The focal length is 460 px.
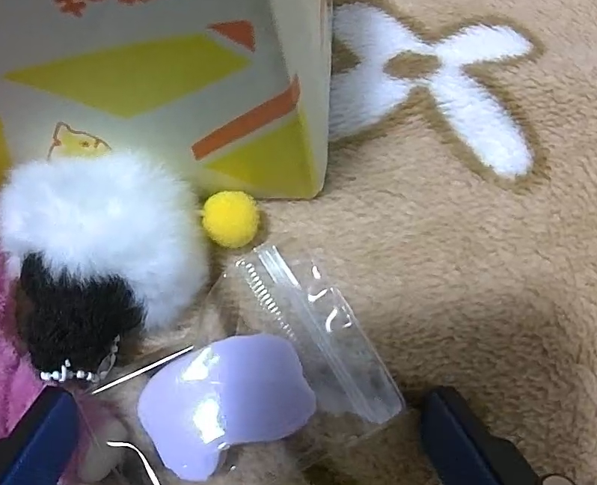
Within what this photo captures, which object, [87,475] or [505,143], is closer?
[87,475]

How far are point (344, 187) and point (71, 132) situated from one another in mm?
77

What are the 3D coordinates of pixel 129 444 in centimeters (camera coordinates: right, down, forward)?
(-4.5, 5.5, 11.1)

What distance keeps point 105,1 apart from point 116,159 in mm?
47

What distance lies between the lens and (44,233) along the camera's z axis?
102 millimetres

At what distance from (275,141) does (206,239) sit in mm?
34

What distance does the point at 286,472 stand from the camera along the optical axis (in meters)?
0.11

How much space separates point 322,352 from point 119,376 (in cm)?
5.8

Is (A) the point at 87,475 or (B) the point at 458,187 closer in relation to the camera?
(A) the point at 87,475

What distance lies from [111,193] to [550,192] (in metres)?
0.12

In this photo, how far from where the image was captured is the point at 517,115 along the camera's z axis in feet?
0.44

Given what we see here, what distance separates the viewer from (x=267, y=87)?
8.8 cm

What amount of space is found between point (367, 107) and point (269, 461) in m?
0.11

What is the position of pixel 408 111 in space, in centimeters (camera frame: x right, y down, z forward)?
(3.5, -4.1, 14.0)

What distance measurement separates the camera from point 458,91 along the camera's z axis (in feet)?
0.46

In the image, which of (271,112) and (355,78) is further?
(355,78)

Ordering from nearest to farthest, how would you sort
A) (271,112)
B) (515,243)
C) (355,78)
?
1. (271,112)
2. (515,243)
3. (355,78)

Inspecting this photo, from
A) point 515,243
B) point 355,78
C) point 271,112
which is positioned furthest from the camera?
point 355,78

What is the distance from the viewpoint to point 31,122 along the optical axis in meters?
0.10

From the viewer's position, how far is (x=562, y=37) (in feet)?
0.47

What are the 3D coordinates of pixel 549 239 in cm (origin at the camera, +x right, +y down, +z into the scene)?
(7.3, -0.2, 12.0)

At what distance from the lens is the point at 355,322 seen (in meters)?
0.12

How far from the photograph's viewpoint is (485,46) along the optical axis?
145mm
